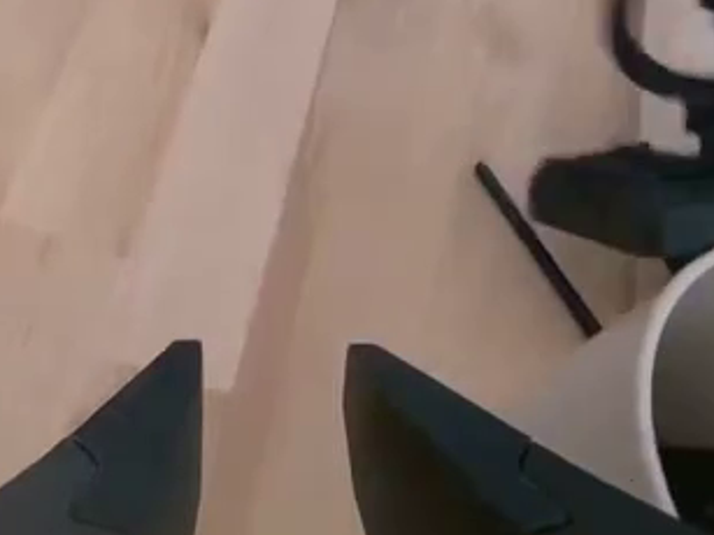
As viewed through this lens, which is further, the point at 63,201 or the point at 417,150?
the point at 417,150

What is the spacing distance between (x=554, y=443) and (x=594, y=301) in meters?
0.150

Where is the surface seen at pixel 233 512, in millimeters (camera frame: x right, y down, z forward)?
(-37, 74, 223)

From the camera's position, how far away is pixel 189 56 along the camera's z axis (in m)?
0.283

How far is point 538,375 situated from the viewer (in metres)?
0.279

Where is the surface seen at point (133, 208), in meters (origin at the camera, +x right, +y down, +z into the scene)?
(-0.077, -0.021, 0.251)

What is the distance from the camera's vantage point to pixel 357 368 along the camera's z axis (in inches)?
4.01

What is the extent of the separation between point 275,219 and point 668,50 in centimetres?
21.0

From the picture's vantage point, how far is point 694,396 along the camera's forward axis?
202 millimetres

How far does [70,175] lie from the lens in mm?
247

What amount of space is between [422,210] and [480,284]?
3.4cm

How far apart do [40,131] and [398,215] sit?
0.435 feet

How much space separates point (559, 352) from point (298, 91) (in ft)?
0.445

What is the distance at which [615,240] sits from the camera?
24.0cm

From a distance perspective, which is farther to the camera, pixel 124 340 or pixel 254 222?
pixel 254 222

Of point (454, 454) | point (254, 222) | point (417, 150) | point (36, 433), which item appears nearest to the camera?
point (454, 454)

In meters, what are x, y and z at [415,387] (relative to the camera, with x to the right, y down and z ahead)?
(0.006, 0.014, 0.092)

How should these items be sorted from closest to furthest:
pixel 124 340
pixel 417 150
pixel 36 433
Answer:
1. pixel 36 433
2. pixel 124 340
3. pixel 417 150

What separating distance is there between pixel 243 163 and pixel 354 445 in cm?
18.5

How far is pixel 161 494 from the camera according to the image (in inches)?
2.57

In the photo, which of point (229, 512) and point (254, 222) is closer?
point (229, 512)

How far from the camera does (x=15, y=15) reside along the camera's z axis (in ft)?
0.868

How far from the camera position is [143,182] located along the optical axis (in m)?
0.256
